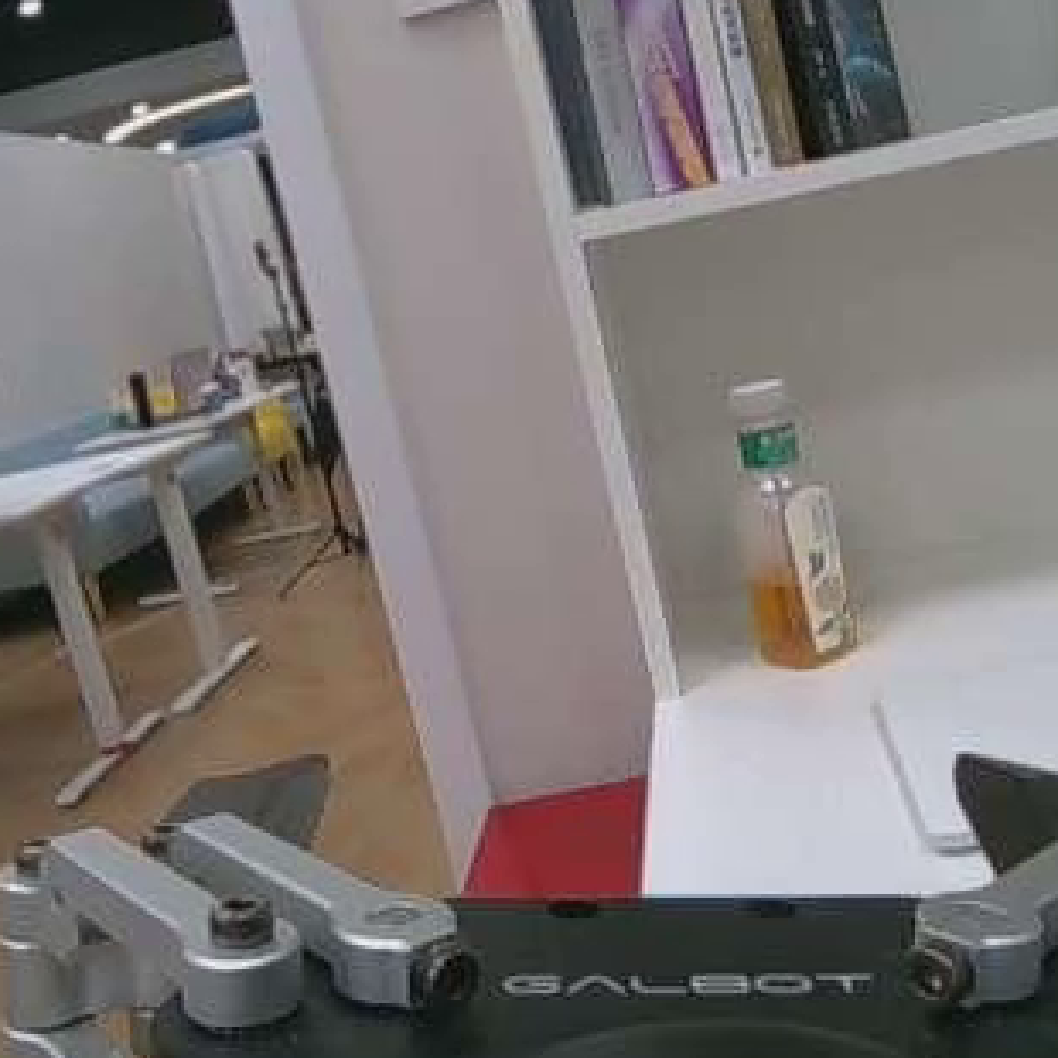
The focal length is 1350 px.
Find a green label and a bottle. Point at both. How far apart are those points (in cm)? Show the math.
Green label: at (762, 452), depth: about 90.4 cm
Bottle: at (786, 513), depth: about 90.6 cm
Gap in the image plane: about 4.4 cm
Depth gap = 90.6 - 90.4 = 0.2 cm
Distance = sqrt(gap in the image plane^2 + depth gap^2) = sqrt(4.4^2 + 0.2^2) = 4.4 cm
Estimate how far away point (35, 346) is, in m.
5.76
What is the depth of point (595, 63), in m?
0.92
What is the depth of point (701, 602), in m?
1.14
